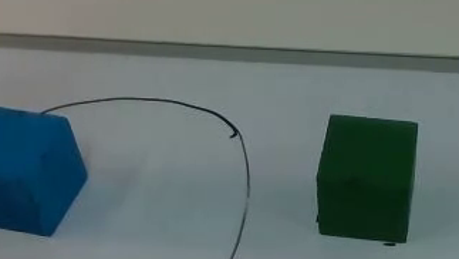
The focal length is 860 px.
Q1. Confirm or deny: the green cube at pixel (367, 170) is wider than 8.5 centimeters. Format: JSON
A1. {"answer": false}

Q2. What depth would a depth sensor at the camera report for the green cube at pixel (367, 170) (centimetres)? Format: JSON
A2. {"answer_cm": 44.8}

Q3. What's the depth of the blue cube at pixel (16, 170) in this frame (centimetres)? Format: JSON
A3. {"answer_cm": 46.0}

